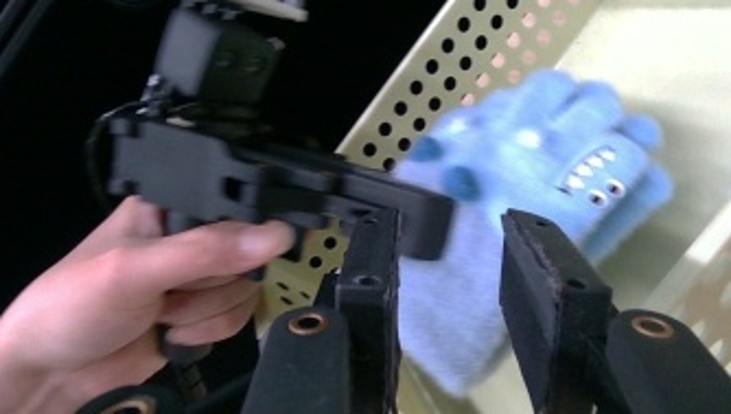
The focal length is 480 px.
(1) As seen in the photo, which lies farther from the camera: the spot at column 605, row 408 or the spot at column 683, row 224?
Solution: The spot at column 683, row 224
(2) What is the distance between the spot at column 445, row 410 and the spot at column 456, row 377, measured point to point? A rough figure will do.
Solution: Around 0.07 m
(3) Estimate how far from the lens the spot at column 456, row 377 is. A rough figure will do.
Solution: Around 0.17 m
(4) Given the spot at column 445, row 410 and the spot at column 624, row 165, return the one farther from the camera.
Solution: The spot at column 445, row 410
